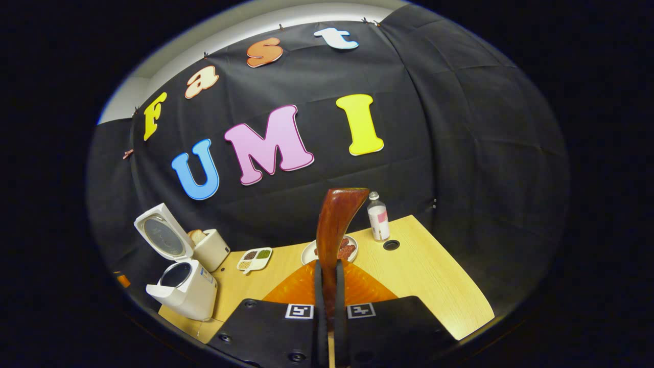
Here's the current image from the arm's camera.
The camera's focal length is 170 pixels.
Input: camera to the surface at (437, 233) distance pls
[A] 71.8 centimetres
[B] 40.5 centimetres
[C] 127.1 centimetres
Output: [A]
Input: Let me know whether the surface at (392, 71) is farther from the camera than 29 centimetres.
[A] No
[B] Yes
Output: [B]
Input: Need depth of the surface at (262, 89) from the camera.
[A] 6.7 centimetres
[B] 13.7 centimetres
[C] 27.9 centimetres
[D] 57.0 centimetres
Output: [D]
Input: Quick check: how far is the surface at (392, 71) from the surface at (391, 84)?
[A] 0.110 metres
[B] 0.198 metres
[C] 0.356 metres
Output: [A]
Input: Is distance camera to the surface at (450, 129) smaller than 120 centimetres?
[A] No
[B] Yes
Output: [B]
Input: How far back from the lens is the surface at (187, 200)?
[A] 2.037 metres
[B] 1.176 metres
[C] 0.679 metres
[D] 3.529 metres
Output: [C]
